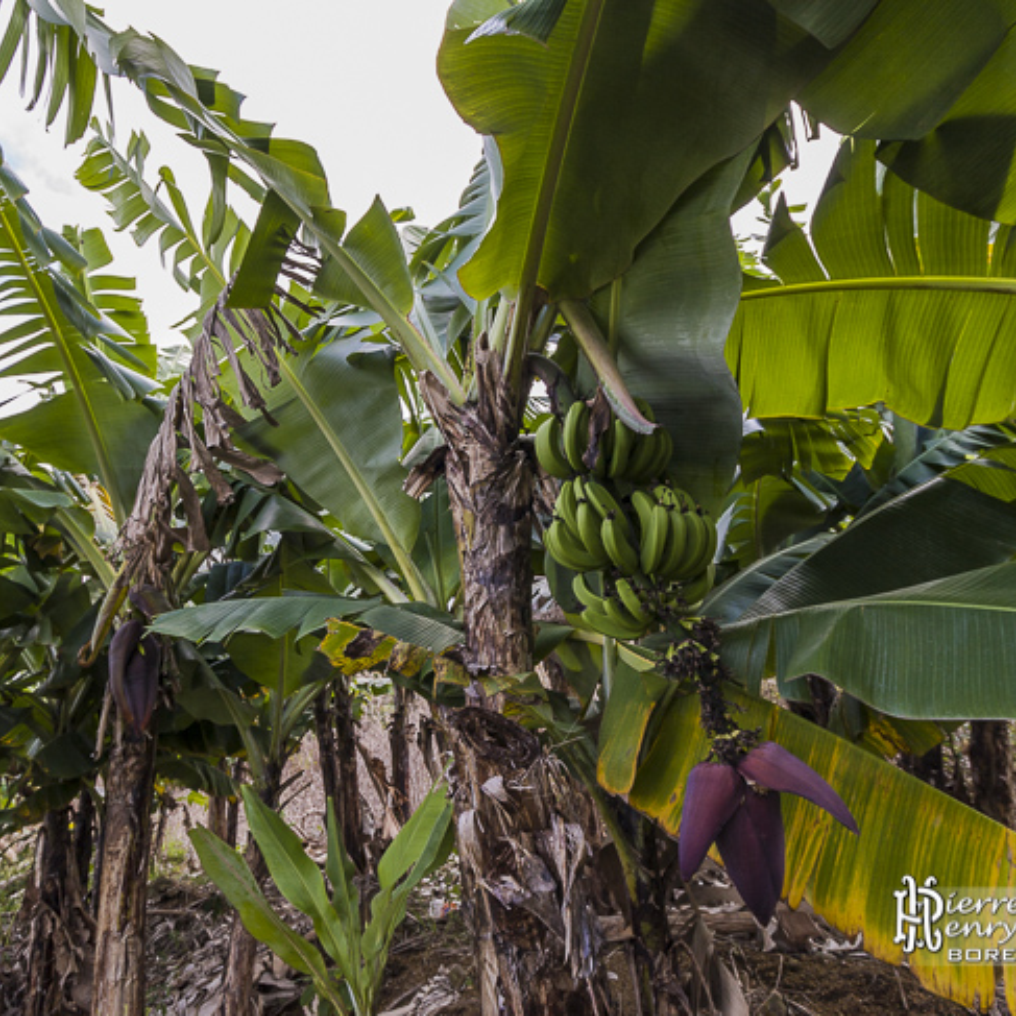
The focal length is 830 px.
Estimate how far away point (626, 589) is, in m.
1.85
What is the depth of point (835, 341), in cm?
237.2
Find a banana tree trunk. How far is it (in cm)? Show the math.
Location: (489, 516)
Opposite edges: (480, 349), (505, 674)
Apparent size = √((505 − 480)² + (674 − 349)²) = 326 px
Actual size ≈ 82.3 cm
Depth = focal length × actual size ÷ apparent size = 830 × 82.3 ÷ 326 = 209.5 cm
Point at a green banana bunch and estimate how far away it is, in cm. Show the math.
Location: (622, 524)
Opposite edges: (574, 403), (662, 622)
Apparent size = √((662 − 574)² + (622 − 403)²) = 236 px
Actual size ≈ 54.8 cm
Depth = focal length × actual size ÷ apparent size = 830 × 54.8 ÷ 236 = 192.7 cm
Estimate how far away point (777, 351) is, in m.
2.45
